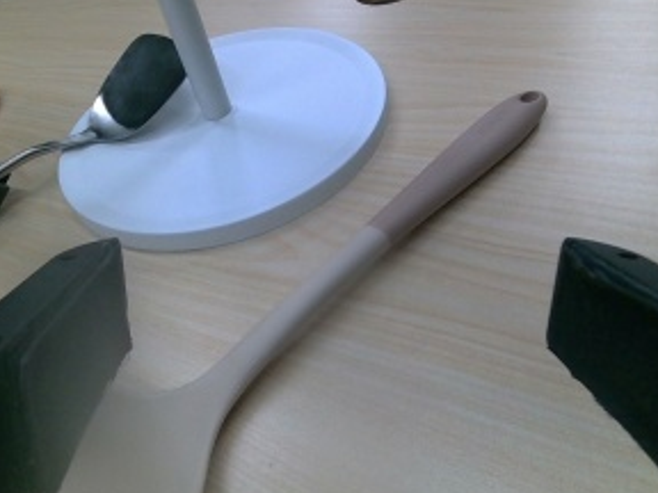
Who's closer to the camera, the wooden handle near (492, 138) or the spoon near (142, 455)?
the spoon
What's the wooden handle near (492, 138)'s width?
2.0 cm
